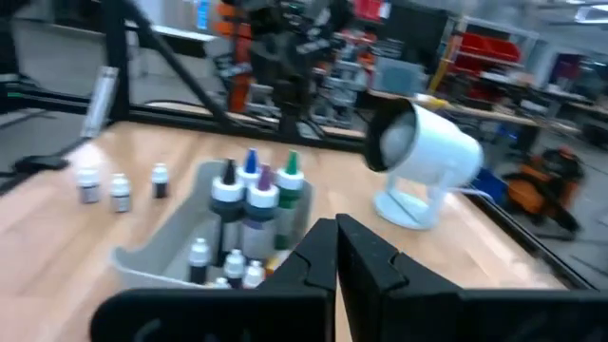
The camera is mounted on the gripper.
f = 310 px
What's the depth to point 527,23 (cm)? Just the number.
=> 443.0
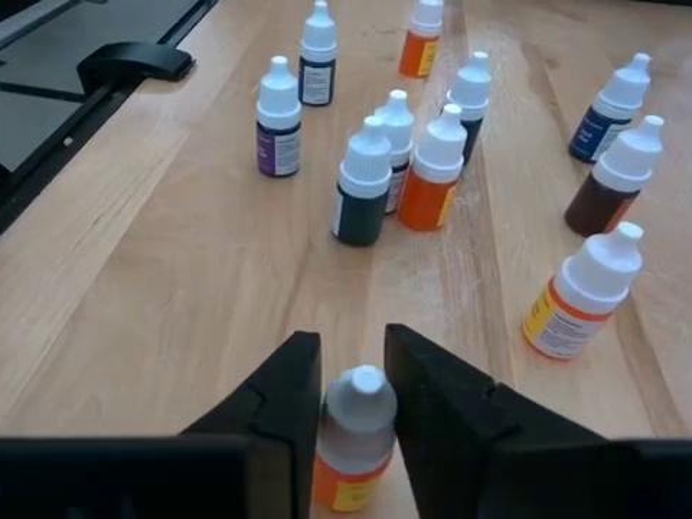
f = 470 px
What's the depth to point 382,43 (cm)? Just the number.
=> 31.4
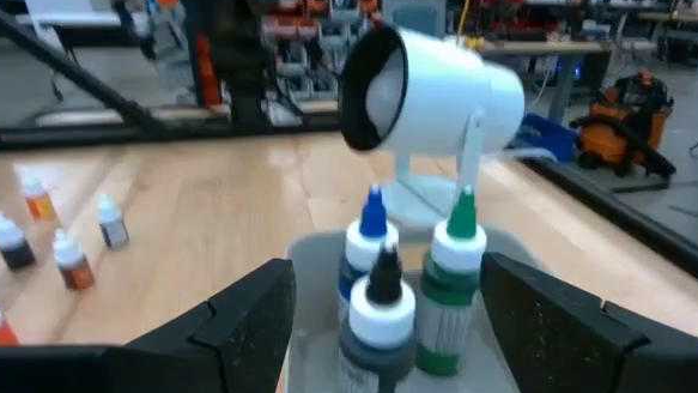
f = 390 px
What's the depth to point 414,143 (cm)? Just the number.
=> 32.5
